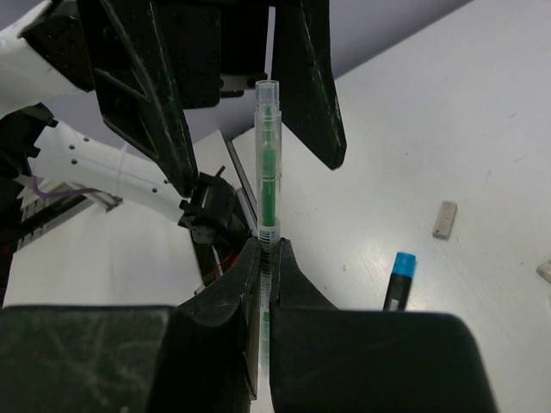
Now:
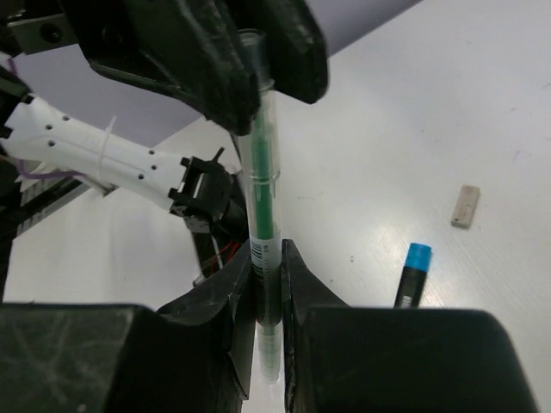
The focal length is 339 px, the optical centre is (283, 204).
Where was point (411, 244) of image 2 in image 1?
[398, 253]
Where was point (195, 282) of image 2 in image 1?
[196, 291]
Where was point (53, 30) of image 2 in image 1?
moved
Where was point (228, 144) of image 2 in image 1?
[229, 164]
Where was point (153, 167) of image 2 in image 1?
[165, 181]
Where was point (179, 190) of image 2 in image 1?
[188, 202]
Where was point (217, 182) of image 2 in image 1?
[222, 194]
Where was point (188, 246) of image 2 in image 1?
[189, 258]
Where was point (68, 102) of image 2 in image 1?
[80, 122]
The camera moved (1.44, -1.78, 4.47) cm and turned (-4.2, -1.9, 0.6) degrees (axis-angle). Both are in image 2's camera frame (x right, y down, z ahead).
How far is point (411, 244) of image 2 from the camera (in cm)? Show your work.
In image 1: (398, 253)
Lens distortion: small
With the camera's turn undone = (398, 253) rotated by (4.2, 1.9, -0.6) degrees = (410, 227)
Disparity in y = 227 − 244 = -17 px
Pixels from centre = 227 − 204 = 23 px
Depth = (focal length × move down − pixels from centre × move ahead) ÷ disparity = (339 × (-1.78) − 23 × 4.47) ÷ (-17) = (-603.42 − 102.81) ÷ (-17) = -706.23 ÷ (-17) = 41.5 cm
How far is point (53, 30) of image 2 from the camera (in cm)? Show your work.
In image 1: it moved, so can't triangulate
Depth by eye ≈ 11.2 cm
